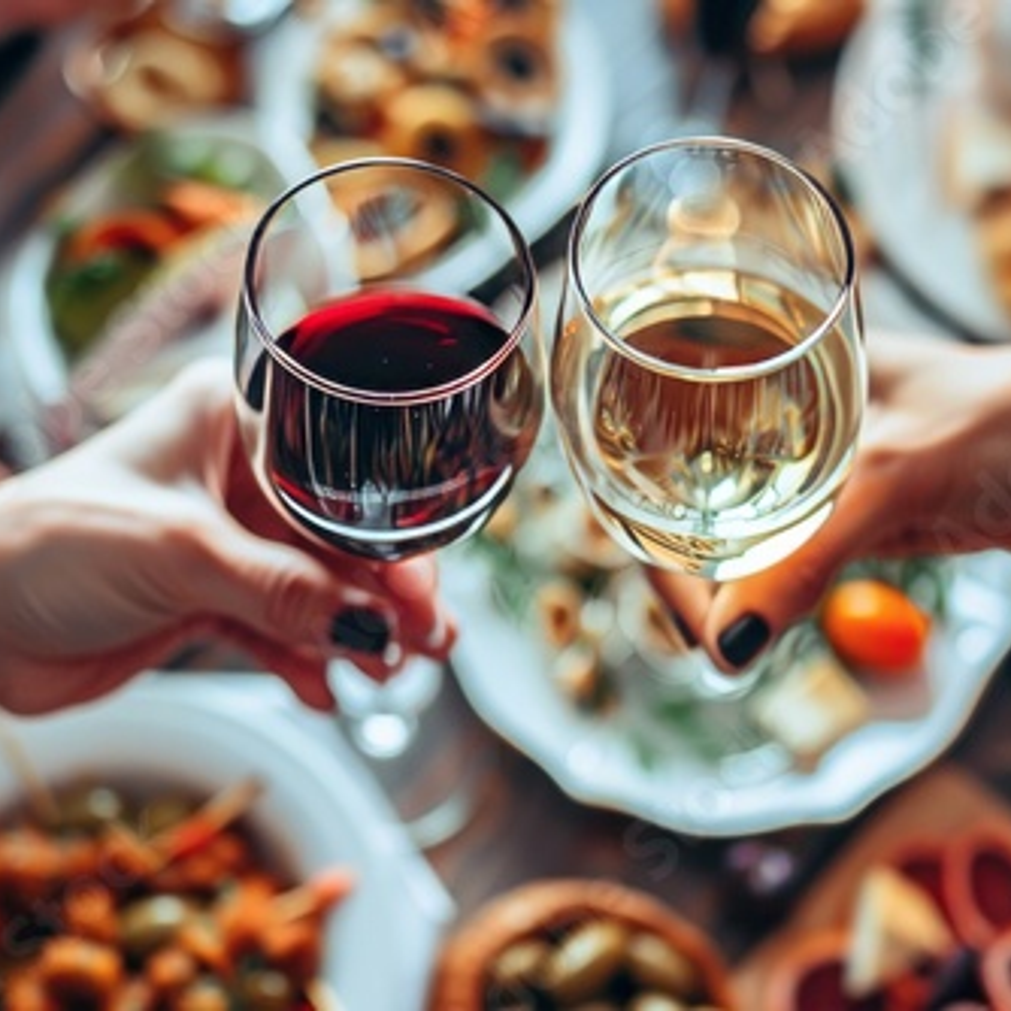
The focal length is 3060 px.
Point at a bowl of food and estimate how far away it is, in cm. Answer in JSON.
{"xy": [137, 267], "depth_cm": 139.3}
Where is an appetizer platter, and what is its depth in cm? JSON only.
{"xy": [649, 694], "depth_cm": 128.9}
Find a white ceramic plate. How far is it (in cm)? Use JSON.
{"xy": [721, 740], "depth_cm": 127.7}
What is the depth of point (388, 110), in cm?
143.5
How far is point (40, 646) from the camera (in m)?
1.175
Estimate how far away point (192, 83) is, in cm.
143.8
